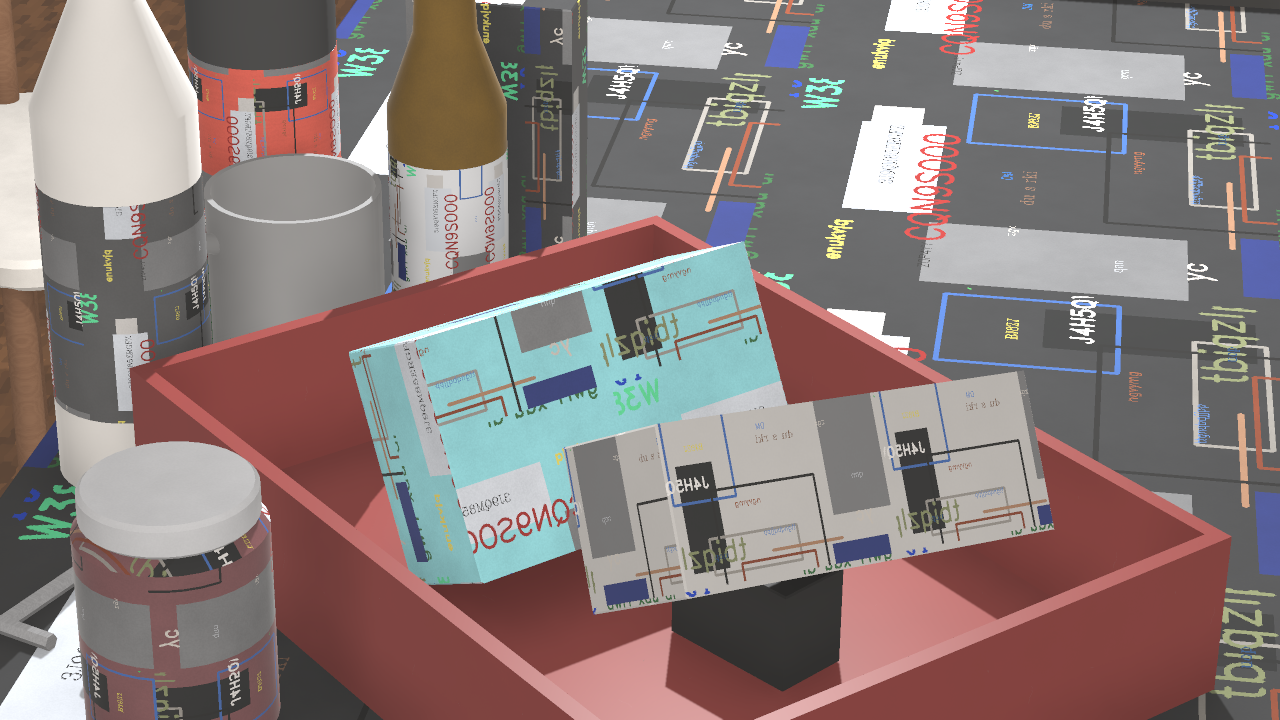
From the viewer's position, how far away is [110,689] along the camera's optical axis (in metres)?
1.184

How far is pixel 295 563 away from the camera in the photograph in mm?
1264

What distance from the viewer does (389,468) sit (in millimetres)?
1313

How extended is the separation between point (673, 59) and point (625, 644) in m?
0.715

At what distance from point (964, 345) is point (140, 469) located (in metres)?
0.522

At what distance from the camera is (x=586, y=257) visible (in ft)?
4.876

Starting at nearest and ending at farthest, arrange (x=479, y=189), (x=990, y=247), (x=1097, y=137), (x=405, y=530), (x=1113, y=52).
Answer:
(x=405, y=530) < (x=479, y=189) < (x=990, y=247) < (x=1097, y=137) < (x=1113, y=52)

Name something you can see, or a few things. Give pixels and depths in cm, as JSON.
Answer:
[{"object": "box", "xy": [805, 489], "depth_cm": 117.3}]

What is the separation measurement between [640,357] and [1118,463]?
0.265 m

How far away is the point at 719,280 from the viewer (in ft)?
4.421

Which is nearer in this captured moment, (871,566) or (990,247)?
(871,566)

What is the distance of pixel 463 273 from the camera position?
145.0cm

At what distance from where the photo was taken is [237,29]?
4.842 feet

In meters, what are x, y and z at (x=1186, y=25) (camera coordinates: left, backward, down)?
(-0.367, -1.989, -0.224)

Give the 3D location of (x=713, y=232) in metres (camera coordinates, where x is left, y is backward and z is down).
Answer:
(-0.042, -1.679, -0.072)

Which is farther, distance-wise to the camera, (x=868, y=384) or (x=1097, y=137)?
(x=1097, y=137)

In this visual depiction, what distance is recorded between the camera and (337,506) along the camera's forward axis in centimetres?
138.8

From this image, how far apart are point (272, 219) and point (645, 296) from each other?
271mm
